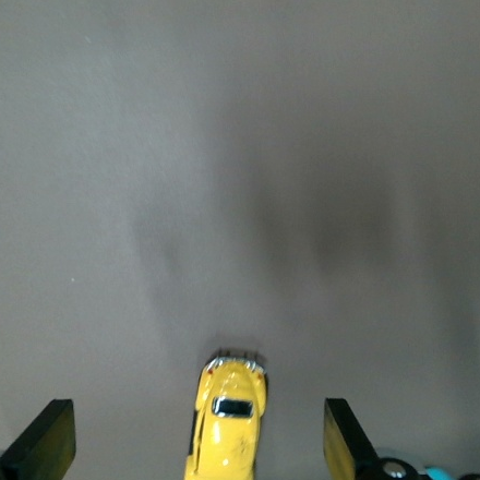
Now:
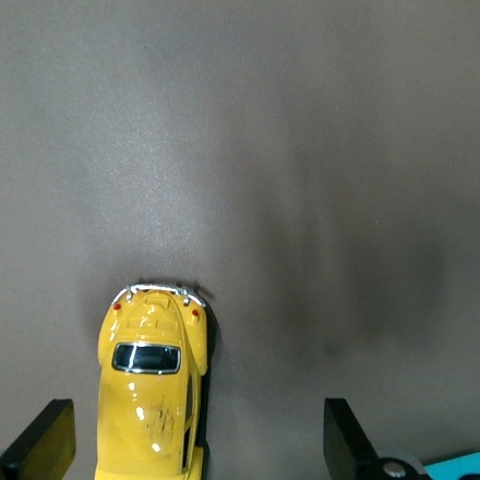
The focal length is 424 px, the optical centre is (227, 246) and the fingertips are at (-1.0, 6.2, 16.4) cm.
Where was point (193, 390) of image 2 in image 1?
[257, 426]
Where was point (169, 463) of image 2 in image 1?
[243, 472]
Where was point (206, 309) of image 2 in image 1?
[265, 374]
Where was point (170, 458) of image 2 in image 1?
[244, 470]
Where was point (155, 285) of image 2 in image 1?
[232, 353]
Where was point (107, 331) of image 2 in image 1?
[207, 386]
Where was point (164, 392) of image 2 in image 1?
[244, 429]
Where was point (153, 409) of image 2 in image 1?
[237, 440]
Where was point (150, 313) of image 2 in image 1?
[232, 377]
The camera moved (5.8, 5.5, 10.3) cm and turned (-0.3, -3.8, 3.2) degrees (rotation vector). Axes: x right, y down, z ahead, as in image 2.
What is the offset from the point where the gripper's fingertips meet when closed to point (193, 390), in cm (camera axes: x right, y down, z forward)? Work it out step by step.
Match in image 1: (257, 426)
Lens distortion: small
With the camera's turn undone = (257, 426) rotated by (0.3, 3.8, -3.2) degrees = (295, 422)
Shift in x = 295 - 193 = 102 px
Pixels from centre = 295 - 227 = 68 px
Depth = (focal length * move right - pixels from centre * move ahead) / shift = (424 * 5.8 - 68 * 10.3) / 102 = (2459.2 - 700.4) / 102 = 1758.8 / 102 = 17.2 cm
Right of the camera = (x - centre x) * depth / focal length = (193 - 227) * 17.2 / 424 = -1.4 cm
Down from the camera = (y - centre y) * depth / focal length = (390 - 246) * 17.2 / 424 = 5.8 cm
From the fingertips = (right, down, depth) - fingertips = (-1.4, 5.8, 17.2) - (-1.0, 6.2, 16.4) = (-0.4, -0.4, 0.8) cm
If I closed now, would that point be between the fingertips? maybe
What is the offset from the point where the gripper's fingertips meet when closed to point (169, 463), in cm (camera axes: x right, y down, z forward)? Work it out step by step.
Match in image 1: (243, 472)
Lens distortion: small
With the camera's turn undone = (243, 472) rotated by (0.3, 3.8, -3.2) degrees = (284, 468)
Shift in x = 284 - 169 = 115 px
Pixels from centre = 284 - 227 = 57 px
Depth = (focal length * move right - pixels from centre * move ahead) / shift = (424 * 5.8 - 57 * 10.3) / 115 = (2459.2 - 587.1) / 115 = 1872.1 / 115 = 16.3 cm
Right of the camera = (x - centre x) * depth / focal length = (169 - 227) * 16.3 / 424 = -2.2 cm
Down from the camera = (y - centre y) * depth / focal length = (463 - 246) * 16.3 / 424 = 8.3 cm
From the fingertips = (right, down, depth) - fingertips = (-2.2, 8.3, 16.3) - (-1.0, 6.2, 16.4) = (-1.2, 2.1, -0.1) cm
If I closed now, would that point be between the fingertips? no
